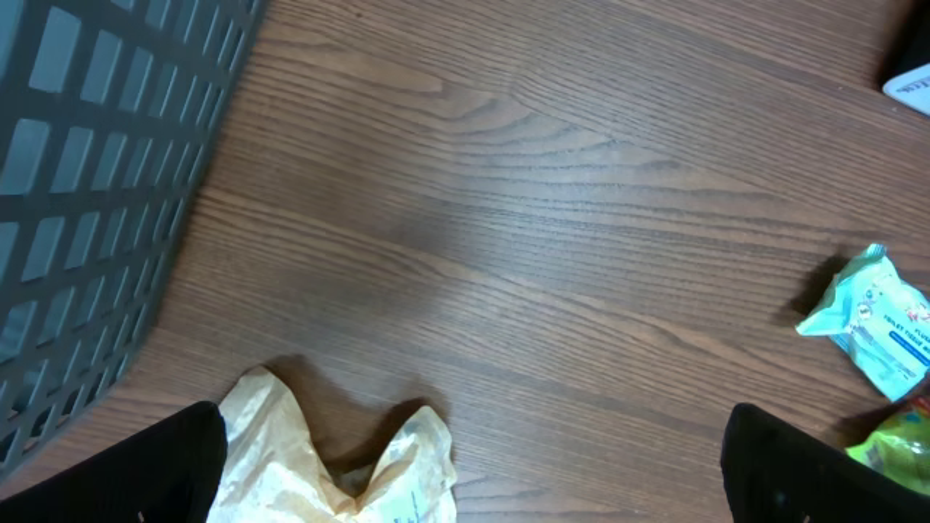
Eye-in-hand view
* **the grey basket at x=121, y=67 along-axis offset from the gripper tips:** 127 millimeters
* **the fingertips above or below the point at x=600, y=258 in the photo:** Below
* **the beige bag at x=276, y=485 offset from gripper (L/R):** 126 millimeters left
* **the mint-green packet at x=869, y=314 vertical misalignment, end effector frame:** 118 millimeters down
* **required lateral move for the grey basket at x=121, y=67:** Left
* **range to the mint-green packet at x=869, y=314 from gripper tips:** 398 millimeters
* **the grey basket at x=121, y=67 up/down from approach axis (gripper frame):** 60 millimeters up
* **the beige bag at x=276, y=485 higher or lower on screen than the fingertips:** Lower
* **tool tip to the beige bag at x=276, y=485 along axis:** 144 millimeters
